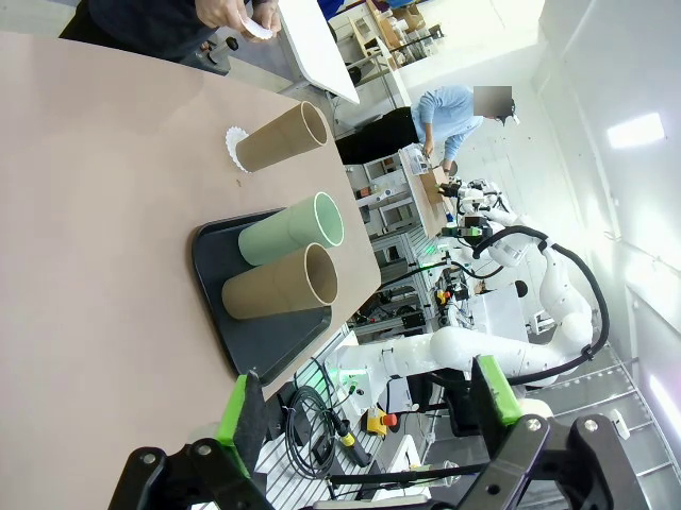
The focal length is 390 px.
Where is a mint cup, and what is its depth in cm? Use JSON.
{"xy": [313, 220], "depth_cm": 55.4}
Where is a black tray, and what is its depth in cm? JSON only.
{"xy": [263, 344], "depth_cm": 61.4}
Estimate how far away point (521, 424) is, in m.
0.080
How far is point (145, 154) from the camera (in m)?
0.482
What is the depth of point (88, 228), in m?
0.379
